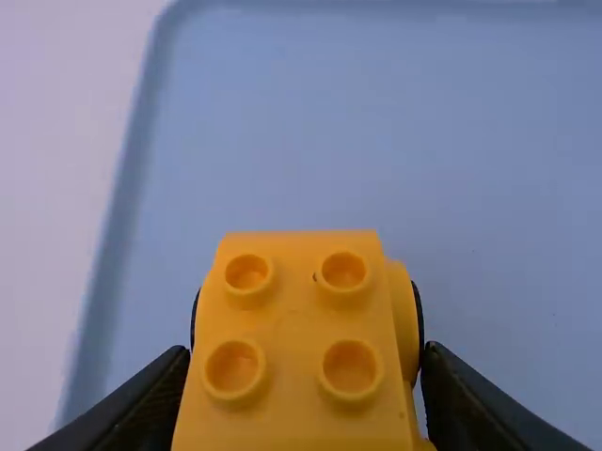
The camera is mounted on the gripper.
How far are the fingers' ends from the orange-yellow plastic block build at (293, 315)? 28 mm
